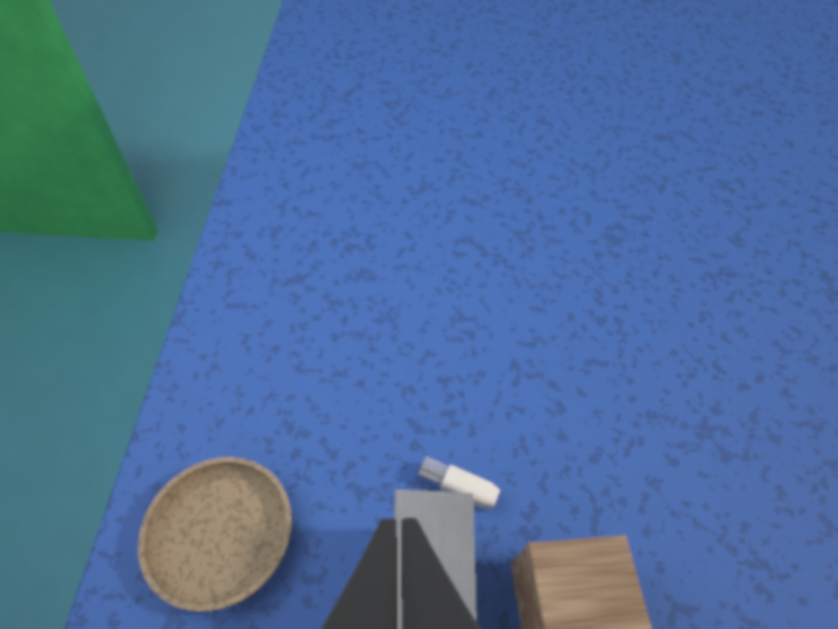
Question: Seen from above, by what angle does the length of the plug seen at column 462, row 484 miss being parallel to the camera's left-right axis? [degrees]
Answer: roughly 24 deg

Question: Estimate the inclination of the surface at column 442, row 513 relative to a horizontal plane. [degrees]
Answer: roughly 0 deg

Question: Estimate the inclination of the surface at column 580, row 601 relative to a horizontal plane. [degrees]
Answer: roughly 0 deg

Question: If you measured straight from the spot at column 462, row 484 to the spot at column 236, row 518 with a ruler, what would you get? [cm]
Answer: roughly 13.0 centimeters

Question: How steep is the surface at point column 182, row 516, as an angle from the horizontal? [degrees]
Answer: roughly 1 deg

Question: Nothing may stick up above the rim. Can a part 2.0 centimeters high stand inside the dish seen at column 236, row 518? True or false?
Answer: false

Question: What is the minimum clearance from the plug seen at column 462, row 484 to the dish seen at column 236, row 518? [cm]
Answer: roughly 7.5 centimeters

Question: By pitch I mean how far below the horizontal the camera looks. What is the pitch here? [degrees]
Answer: roughly 55 deg

